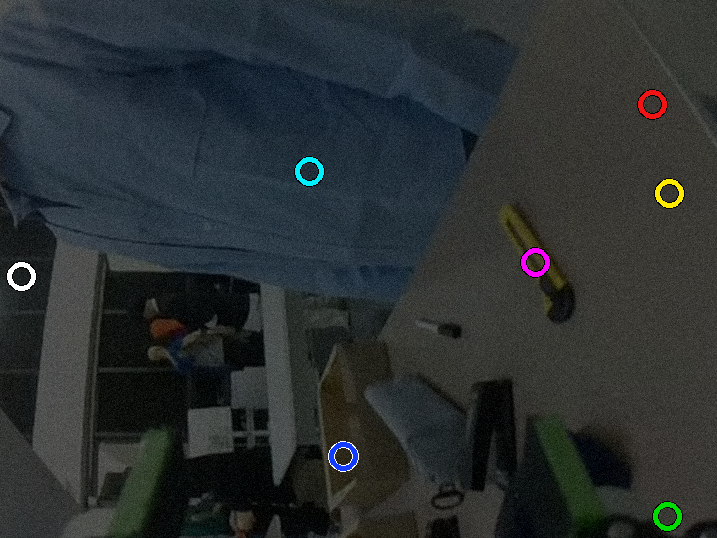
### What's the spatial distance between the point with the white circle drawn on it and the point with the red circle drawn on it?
about 530.4 centimeters

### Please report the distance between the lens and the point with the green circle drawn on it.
about 38.2 centimeters

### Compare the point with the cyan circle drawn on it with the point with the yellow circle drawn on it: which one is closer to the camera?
the point with the yellow circle drawn on it

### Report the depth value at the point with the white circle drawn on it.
about 474.5 centimeters

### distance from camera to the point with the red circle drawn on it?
about 41.6 centimeters

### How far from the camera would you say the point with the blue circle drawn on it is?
about 108.9 centimeters

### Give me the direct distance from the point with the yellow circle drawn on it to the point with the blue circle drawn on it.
about 82.8 centimeters

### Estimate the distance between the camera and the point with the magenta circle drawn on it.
about 55.4 centimeters

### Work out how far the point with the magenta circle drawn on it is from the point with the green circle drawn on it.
about 25.6 centimeters

